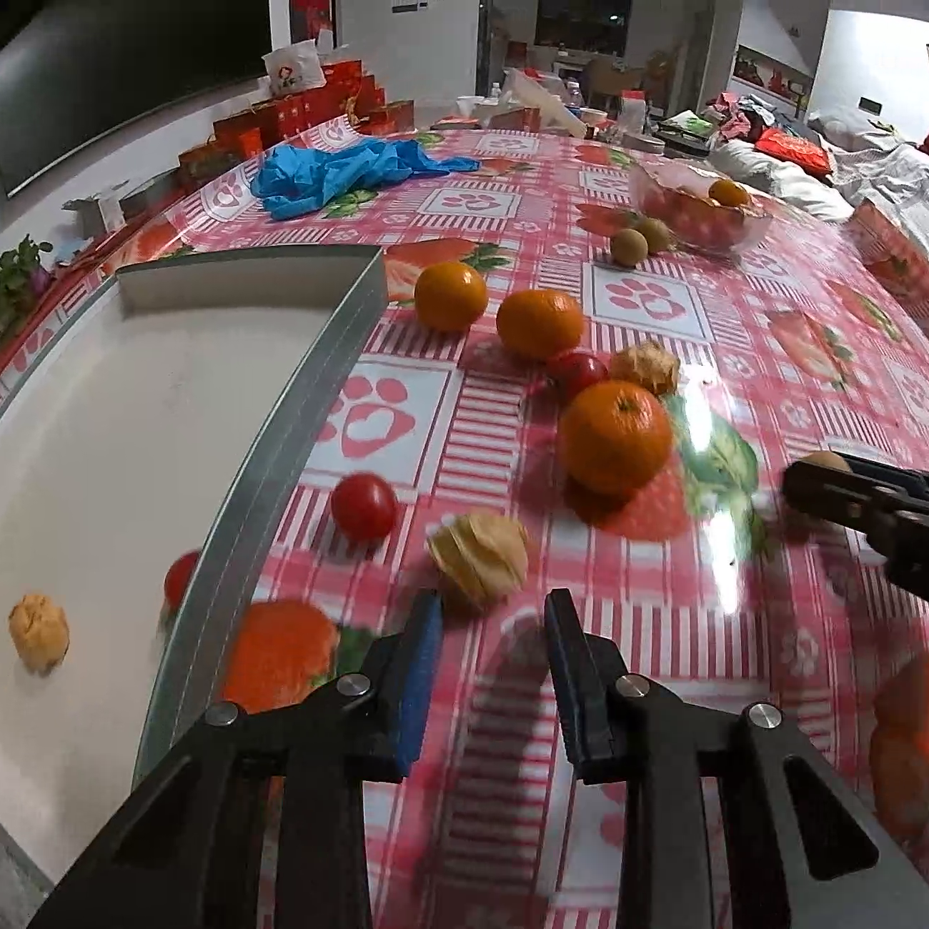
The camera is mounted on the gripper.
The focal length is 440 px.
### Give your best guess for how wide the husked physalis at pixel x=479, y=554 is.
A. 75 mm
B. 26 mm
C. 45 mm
B.

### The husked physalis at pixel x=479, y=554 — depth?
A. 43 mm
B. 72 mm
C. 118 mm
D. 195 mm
C.

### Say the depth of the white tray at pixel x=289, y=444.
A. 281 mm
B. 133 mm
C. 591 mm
B.

